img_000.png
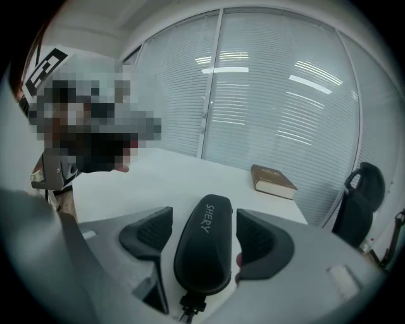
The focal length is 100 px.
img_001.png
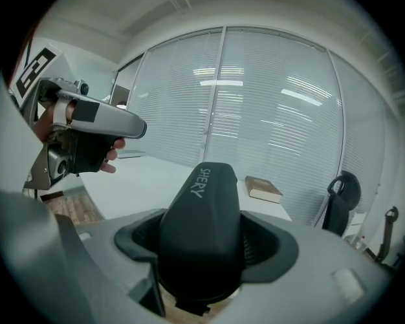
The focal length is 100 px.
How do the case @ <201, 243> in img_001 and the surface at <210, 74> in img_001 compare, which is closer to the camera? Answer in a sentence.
Between the case @ <201, 243> in img_001 and the surface at <210, 74> in img_001, the one closer to the camera is the case @ <201, 243> in img_001.
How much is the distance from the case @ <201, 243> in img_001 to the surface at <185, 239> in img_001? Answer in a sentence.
The 3D distance between the case @ <201, 243> in img_001 and the surface at <185, 239> in img_001 comes to 0.012 meters.
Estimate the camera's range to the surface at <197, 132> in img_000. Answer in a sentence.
The surface at <197, 132> in img_000 is at a depth of 0.631 meters.
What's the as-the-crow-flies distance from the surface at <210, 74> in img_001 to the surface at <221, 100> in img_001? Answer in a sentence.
The distance of the surface at <210, 74> in img_001 from the surface at <221, 100> in img_001 is about 0.273 meters.
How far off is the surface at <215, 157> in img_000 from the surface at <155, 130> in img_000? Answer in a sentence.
The Euclidean distance from the surface at <155, 130> in img_000 to the surface at <215, 157> in img_000 measures 0.535 meters.
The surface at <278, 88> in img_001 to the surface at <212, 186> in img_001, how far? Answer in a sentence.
The straight-line distance between the surface at <278, 88> in img_001 and the surface at <212, 186> in img_001 is 0.855 meters.
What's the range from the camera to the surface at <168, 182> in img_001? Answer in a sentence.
The surface at <168, 182> in img_001 has a depth from the camera of 0.435 meters.
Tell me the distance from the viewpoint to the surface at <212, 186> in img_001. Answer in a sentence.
Relative to the camera, the surface at <212, 186> in img_001 sits at a depth of 0.110 meters.
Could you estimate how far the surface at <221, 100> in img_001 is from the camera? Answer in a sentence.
The distance from the camera to the surface at <221, 100> in img_001 is 0.640 meters.
